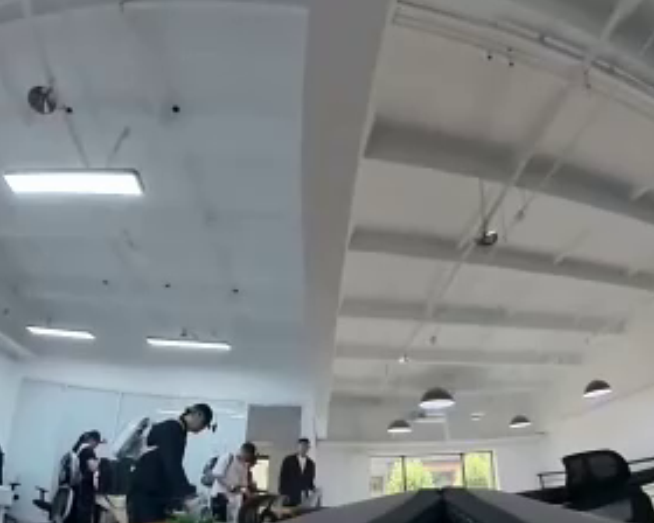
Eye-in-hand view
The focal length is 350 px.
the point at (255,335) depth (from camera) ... 6.63 m
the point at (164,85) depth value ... 2.90 m
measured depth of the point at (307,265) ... 1.93 m
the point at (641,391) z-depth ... 4.51 m
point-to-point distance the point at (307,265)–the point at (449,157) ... 1.90 m
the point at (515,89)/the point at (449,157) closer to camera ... The point at (515,89)
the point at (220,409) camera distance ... 5.89 m
